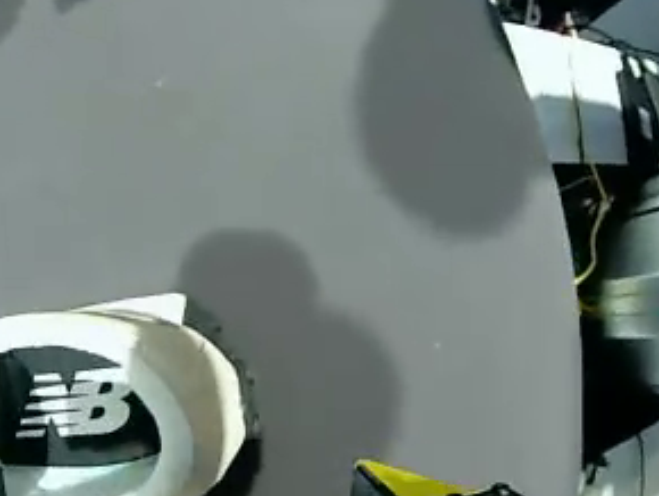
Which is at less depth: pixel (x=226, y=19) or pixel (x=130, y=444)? pixel (x=130, y=444)
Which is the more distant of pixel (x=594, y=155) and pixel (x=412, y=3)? pixel (x=594, y=155)
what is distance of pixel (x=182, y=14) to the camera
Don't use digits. twenty-six centimetres
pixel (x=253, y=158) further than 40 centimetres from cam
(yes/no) no
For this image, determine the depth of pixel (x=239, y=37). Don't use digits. twenty-six centimetres
